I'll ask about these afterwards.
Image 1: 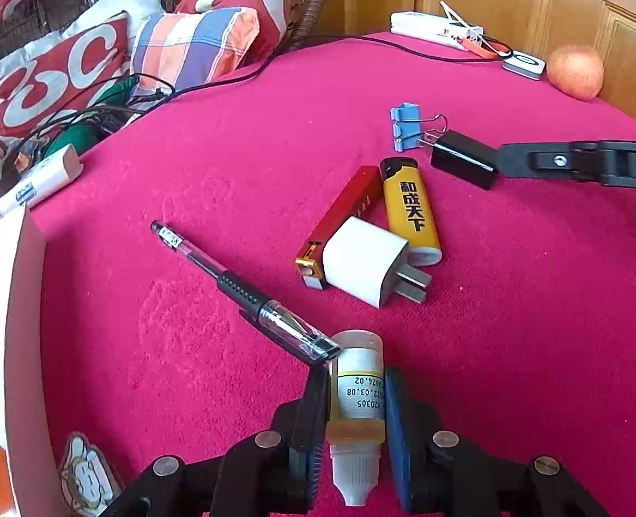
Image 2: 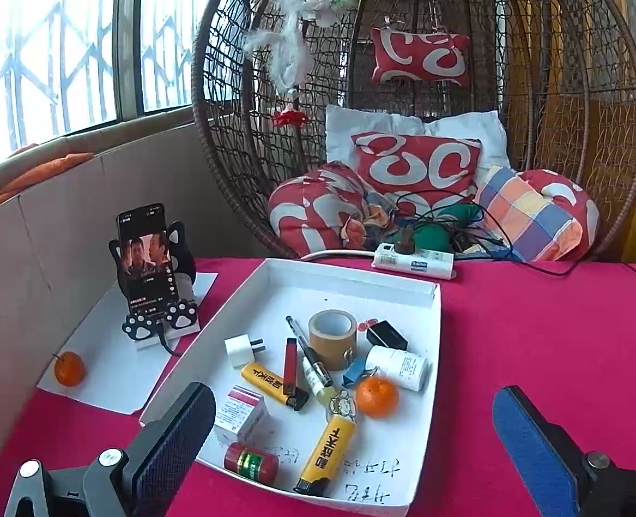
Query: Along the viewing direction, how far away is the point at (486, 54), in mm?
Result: 858 mm
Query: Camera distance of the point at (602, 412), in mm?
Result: 239 mm
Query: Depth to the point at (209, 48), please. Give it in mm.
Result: 549 mm
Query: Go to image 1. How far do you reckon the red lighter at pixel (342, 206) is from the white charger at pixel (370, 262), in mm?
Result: 46 mm
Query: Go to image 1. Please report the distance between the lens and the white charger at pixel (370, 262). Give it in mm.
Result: 132 mm
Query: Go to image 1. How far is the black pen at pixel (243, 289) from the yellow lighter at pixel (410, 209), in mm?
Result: 92 mm
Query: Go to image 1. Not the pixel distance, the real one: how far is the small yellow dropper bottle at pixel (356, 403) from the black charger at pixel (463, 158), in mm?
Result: 163 mm
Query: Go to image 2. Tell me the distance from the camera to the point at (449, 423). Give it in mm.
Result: 278 mm
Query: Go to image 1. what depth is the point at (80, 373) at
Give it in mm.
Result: 134 mm
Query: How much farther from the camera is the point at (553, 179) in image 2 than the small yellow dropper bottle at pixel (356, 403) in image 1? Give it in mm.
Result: 474 mm
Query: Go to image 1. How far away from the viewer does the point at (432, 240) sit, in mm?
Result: 153 mm
